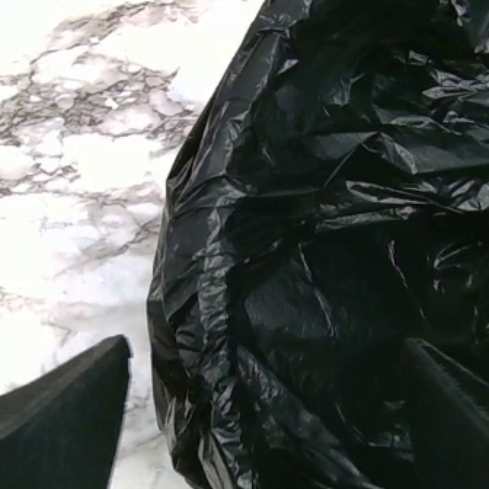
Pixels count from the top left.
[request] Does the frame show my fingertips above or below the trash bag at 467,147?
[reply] below
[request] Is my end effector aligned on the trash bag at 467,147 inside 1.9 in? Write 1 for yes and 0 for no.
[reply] 0
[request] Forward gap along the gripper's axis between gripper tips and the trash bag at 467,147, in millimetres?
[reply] approximately 74 mm
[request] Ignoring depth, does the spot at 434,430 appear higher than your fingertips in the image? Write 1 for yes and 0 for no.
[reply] 0
